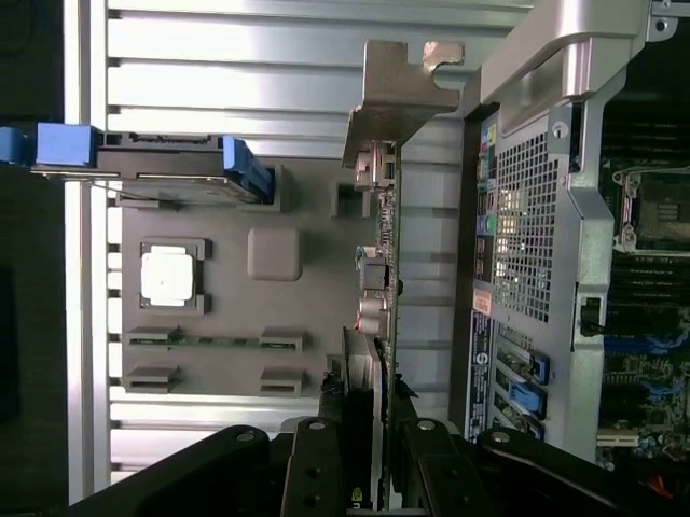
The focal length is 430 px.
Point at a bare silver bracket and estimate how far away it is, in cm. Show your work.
Location: (403, 97)
Opposite edges: (363, 101), (454, 109)
Size in the image = sqrt((454 - 363)**2 + (109 - 101)**2) = 91 px
Real size ~ 2.4 cm
Depth = focal length * real size / size in the image = 430 * 2.4 / 91 = 11.3 cm
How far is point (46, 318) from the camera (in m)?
1.226
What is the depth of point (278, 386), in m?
0.358
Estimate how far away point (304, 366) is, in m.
0.376
